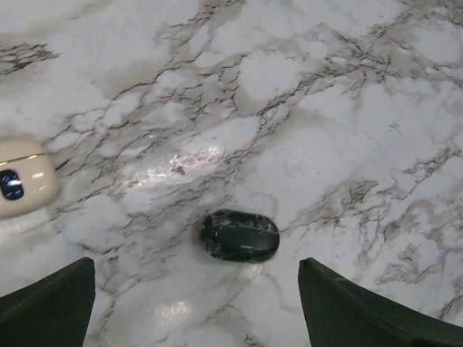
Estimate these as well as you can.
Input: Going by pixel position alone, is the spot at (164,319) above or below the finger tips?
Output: Below.
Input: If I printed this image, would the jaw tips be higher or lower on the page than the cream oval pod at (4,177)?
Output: Lower.
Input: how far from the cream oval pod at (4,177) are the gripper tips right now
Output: Roughly 0.139 m.
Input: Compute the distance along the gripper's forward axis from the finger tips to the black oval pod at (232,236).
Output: Roughly 0.081 m.
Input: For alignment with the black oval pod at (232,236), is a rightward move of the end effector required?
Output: Yes.
